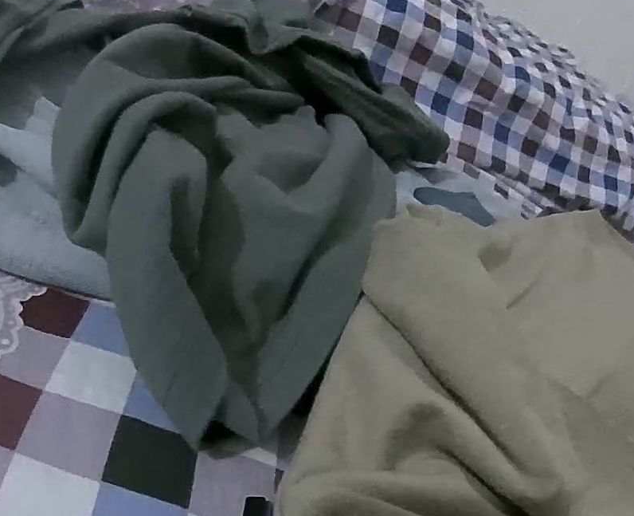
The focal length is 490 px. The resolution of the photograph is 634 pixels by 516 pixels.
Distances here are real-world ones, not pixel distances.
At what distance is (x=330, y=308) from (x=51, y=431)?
0.10m

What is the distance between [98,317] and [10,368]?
0.132 ft

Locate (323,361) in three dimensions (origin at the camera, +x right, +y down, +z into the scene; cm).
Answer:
(0.2, 3.4, 16.1)

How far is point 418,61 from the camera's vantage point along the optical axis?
55.6 centimetres

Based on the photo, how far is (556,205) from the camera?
2.115 ft

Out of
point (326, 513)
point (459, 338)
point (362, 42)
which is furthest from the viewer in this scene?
point (362, 42)

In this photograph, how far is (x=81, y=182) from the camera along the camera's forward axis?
0.15m

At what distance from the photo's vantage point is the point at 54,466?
0.348 ft

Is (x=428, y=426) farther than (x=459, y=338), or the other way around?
(x=459, y=338)

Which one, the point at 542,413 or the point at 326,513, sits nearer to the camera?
the point at 326,513

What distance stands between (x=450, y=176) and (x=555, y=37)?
825mm

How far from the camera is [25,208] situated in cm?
17.1

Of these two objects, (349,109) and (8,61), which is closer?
(8,61)

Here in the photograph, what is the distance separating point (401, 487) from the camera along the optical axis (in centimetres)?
11.9

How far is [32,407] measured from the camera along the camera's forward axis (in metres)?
0.12

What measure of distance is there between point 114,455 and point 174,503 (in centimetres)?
2.1

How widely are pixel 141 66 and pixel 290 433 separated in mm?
170

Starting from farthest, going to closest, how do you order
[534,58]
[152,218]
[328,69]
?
[534,58] > [328,69] > [152,218]

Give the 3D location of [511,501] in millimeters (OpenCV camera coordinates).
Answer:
(71, 81, 148)

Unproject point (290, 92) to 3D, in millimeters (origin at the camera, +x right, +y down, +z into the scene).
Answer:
(-16, -115, 326)

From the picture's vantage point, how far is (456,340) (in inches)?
6.79

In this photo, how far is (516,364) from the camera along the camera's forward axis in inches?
7.07

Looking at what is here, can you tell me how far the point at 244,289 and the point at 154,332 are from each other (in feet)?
0.12
